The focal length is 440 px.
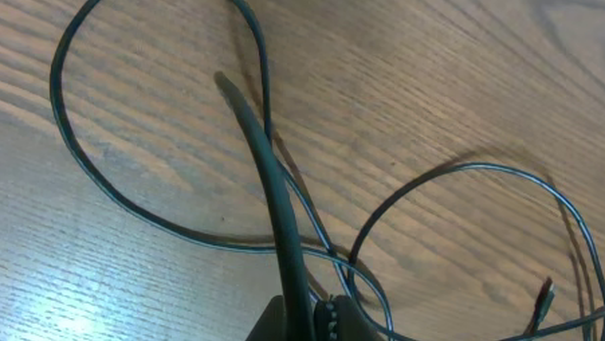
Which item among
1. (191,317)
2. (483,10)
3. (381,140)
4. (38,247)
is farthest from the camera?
(483,10)

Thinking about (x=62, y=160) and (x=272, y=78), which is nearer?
(x=62, y=160)

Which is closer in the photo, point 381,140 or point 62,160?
point 62,160

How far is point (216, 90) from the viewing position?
0.292 metres

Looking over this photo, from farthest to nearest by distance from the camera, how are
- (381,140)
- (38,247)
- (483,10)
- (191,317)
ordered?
1. (483,10)
2. (381,140)
3. (191,317)
4. (38,247)

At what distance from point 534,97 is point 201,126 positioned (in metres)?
0.274

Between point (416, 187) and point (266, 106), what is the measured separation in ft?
0.427

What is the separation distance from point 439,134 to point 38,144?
0.905ft

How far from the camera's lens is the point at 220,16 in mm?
291

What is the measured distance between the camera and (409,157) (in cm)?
33.1

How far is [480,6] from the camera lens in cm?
34.5

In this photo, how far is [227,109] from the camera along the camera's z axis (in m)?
0.294

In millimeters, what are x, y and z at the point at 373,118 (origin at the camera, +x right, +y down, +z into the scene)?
(53, -38, 322)

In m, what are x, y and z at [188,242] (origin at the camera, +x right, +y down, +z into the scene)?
(-0.075, 0.047, 0.289)

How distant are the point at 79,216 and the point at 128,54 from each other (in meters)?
0.106

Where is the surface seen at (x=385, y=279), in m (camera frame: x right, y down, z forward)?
(0.063, 0.082, 0.328)

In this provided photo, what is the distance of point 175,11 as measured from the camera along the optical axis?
0.930 feet

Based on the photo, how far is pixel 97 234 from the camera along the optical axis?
0.274 metres

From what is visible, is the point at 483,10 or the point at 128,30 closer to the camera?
the point at 128,30

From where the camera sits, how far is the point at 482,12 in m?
0.346

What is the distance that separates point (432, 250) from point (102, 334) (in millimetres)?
239

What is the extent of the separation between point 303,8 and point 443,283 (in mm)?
234

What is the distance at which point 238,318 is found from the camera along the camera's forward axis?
29.9cm
